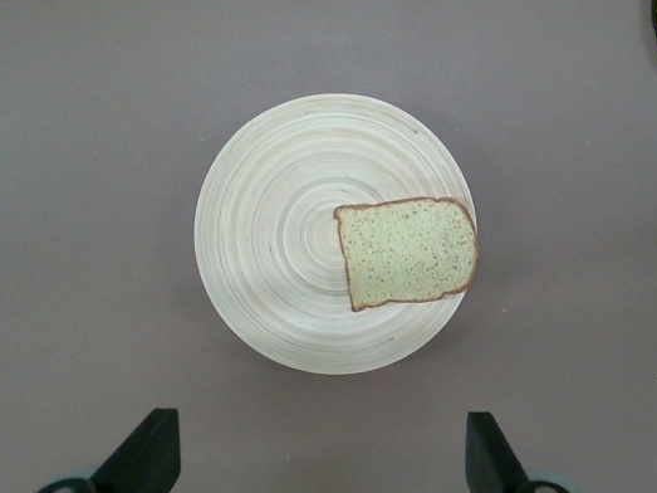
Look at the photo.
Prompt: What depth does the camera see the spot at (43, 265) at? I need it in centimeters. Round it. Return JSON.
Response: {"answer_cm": 57}

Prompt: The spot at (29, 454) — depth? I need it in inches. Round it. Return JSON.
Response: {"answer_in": 24}

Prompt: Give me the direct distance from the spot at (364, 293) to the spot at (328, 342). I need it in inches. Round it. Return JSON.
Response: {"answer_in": 3}

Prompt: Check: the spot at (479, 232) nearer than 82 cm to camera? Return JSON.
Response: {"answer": true}

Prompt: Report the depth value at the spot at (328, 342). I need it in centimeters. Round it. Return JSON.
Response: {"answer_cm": 55}

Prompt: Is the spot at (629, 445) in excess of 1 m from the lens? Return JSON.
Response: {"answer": false}

